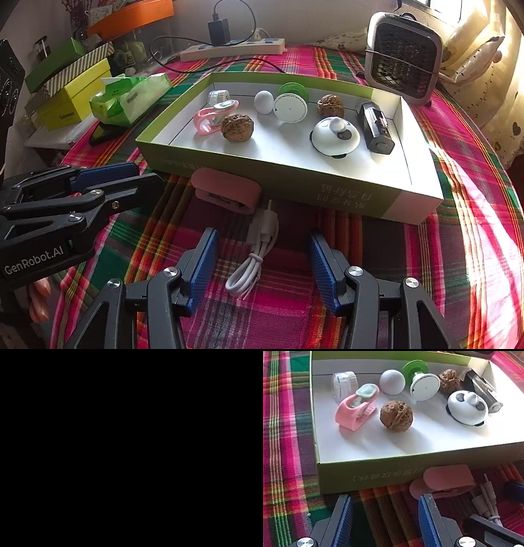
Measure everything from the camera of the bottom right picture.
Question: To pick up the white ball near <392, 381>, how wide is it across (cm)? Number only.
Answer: 2.6

